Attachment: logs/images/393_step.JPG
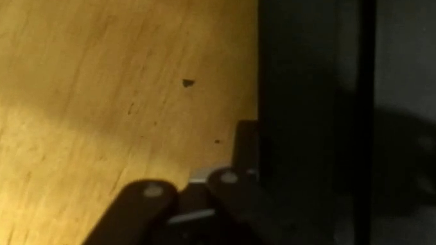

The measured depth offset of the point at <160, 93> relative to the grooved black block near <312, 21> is six centimetres.
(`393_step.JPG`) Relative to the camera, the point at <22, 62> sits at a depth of twenty centimetres.
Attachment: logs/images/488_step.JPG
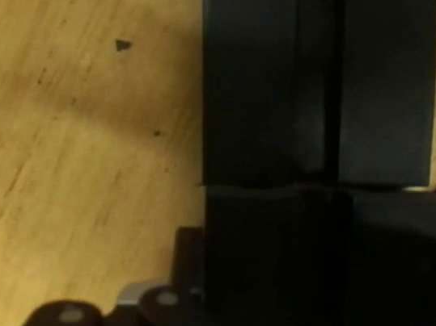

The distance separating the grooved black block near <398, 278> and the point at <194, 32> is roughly nine centimetres.
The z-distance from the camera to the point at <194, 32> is eighteen centimetres.
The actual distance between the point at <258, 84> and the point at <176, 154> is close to five centimetres.
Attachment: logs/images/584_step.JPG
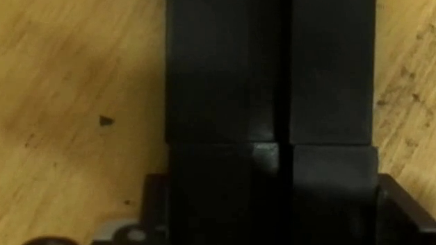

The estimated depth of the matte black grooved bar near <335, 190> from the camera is sixteen centimetres.
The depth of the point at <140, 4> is seventeen centimetres.
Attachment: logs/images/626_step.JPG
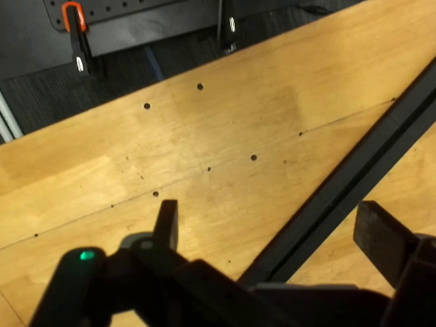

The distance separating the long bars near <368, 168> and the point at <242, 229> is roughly twenty-two centimetres.
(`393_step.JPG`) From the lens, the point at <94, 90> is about twenty centimetres away.
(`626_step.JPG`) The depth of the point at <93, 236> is fifty-two centimetres.
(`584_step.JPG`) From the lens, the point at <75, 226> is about seventeen centimetres away.
